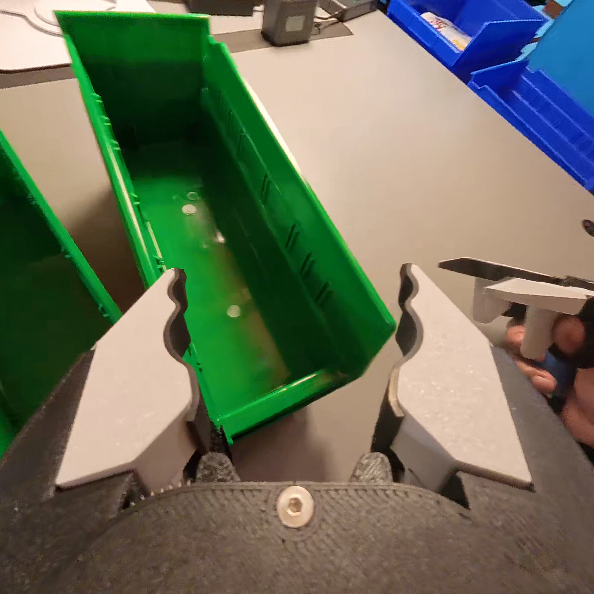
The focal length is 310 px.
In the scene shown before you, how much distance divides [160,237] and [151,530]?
10.45 inches

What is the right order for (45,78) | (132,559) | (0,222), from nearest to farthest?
(132,559) → (0,222) → (45,78)

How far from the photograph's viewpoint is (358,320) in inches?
7.29

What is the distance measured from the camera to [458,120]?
50.8 cm

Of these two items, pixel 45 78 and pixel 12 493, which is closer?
pixel 12 493

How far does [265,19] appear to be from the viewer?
1.532ft

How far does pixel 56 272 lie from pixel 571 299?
0.388 metres

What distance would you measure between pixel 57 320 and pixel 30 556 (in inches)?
9.47

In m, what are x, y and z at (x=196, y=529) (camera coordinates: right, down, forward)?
(-0.015, 0.036, 0.047)

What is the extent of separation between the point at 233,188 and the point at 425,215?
0.244 m

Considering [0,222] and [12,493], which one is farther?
[0,222]

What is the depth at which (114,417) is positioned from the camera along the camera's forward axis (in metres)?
0.068

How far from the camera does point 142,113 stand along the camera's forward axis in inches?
10.95

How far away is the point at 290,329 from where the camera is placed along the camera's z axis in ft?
0.856

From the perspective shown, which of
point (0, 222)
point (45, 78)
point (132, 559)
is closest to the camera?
point (132, 559)

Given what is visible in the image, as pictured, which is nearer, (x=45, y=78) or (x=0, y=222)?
(x=0, y=222)

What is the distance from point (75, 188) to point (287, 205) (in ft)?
0.724

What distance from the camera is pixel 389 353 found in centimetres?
29.7

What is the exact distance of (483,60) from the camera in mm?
665

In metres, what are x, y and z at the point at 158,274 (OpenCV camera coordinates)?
(-0.074, -0.012, 0.165)

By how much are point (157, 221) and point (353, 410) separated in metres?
0.242

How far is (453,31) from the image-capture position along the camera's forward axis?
706 mm

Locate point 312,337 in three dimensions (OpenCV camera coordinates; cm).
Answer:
(1.2, 3.1, 23.7)
